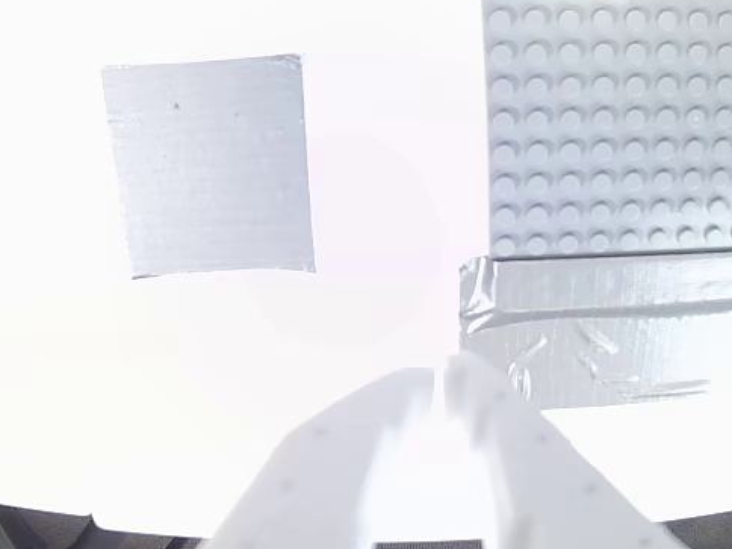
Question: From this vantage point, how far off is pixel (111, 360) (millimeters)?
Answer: Approx. 231 mm

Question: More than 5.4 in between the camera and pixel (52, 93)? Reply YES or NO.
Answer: YES

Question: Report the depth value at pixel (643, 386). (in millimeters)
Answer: Approx. 222 mm

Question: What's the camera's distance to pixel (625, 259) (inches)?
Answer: Approx. 8.0 in

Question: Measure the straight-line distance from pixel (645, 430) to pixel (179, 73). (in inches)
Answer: Approx. 6.4 in

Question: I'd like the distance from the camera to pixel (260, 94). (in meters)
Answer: Approx. 0.193 m

